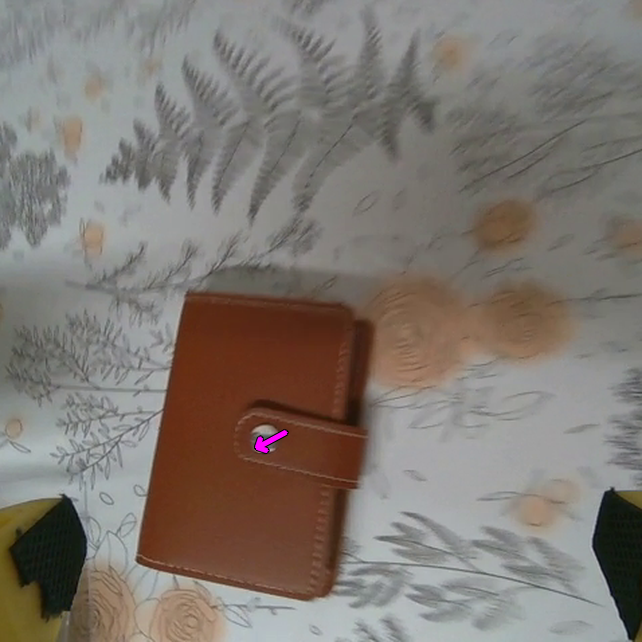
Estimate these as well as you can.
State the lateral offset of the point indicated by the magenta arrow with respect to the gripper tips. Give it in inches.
Relative to the jaws, the side-to-side position of the point indicated by the magenta arrow is 1.1 inches to the left.
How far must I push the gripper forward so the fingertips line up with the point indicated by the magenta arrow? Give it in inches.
Depth-wise, along the approach, the point indicated by the magenta arrow lies in front of the fingers by 3.2 inches.
